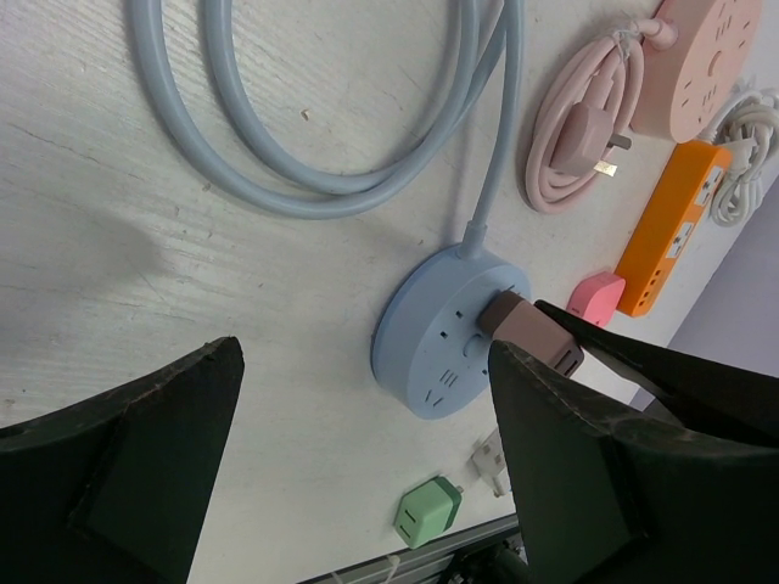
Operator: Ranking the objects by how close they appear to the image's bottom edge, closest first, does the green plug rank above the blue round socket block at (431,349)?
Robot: yes
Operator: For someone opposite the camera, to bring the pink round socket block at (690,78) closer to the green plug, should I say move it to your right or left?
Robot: right
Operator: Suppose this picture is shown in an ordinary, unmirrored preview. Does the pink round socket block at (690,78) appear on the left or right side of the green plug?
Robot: right
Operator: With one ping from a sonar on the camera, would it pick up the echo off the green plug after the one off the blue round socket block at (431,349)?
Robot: yes
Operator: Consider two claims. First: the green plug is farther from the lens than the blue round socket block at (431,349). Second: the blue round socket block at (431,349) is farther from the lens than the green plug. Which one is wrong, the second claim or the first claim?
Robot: the second claim
